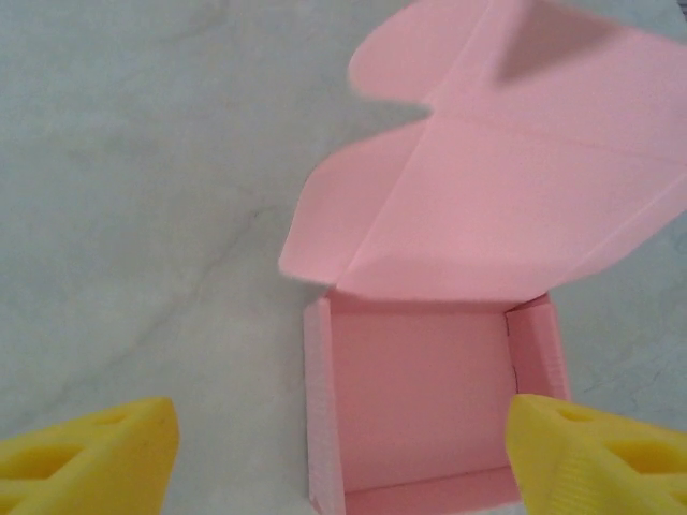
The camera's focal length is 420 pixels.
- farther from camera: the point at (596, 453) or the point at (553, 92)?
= point at (553, 92)
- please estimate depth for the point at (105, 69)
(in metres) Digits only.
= 0.237
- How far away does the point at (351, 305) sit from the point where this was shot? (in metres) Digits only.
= 0.237
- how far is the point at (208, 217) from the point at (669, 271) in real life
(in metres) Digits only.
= 0.397
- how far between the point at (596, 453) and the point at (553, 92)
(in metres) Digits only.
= 0.116
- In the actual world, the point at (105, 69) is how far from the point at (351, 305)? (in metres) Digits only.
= 0.194
